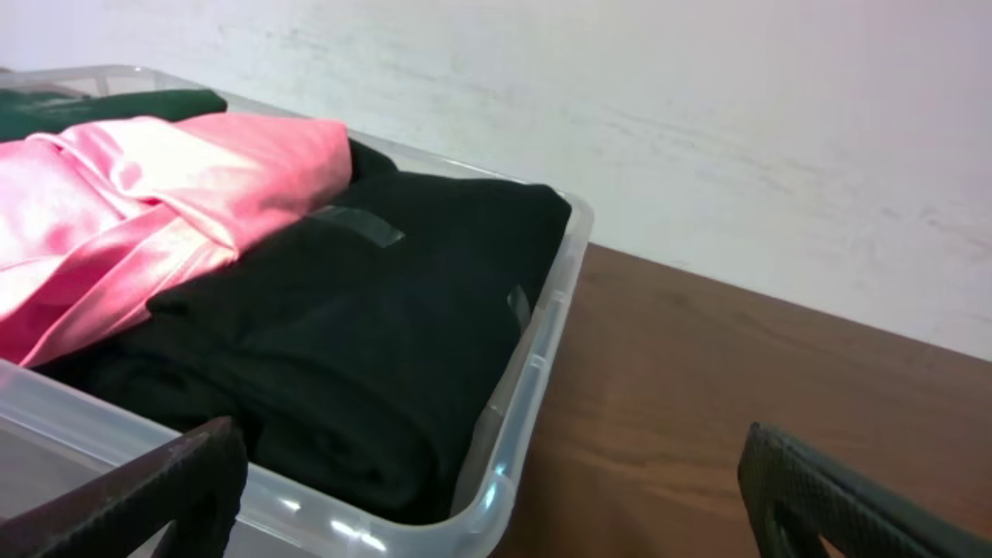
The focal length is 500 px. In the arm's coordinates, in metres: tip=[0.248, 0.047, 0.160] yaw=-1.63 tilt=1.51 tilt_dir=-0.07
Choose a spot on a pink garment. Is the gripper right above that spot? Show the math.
Pink garment: at (140, 196)
Where the gripper would land: below the image
Error right in the image: about -0.140 m
Error up in the image: about 0.122 m
Image right, in the arm's axes = (cos(yaw), sin(yaw)) = (cos(-1.63), sin(-1.63)) = (-0.059, -0.998)
Image up, in the arm's axes = (-sin(yaw), cos(yaw)) = (0.998, -0.059)
Move = error right * image right + error up * image up = -0.140 * (-0.059, -0.998) + 0.122 * (0.998, -0.059) = (0.130, 0.133) m
Goal = tip + move = (0.248, 0.047) + (0.130, 0.133) = (0.378, 0.180) m
Distance to move = sqrt(0.130^2 + 0.133^2) = 0.186 m
Lined up (within 0.02 m)? 0.186 >= 0.02, so no
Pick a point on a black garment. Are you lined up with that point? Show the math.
Black garment: at (358, 310)
Where the gripper would land: below the image
Error right in the image: about -0.044 m
Error up in the image: about 0.088 m
Image right, in the arm's axes = (cos(yaw), sin(yaw)) = (cos(-1.63), sin(-1.63)) = (-0.059, -0.998)
Image up, in the arm's axes = (-sin(yaw), cos(yaw)) = (0.998, -0.059)
Move = error right * image right + error up * image up = -0.044 * (-0.059, -0.998) + 0.088 * (0.998, -0.059) = (0.090, 0.039) m
Goal = tip + move = (0.248, 0.047) + (0.090, 0.039) = (0.338, 0.086) m
Distance to move = sqrt(0.090^2 + 0.039^2) = 0.098 m
Lined up (within 0.02 m)? 0.098 >= 0.02, so no
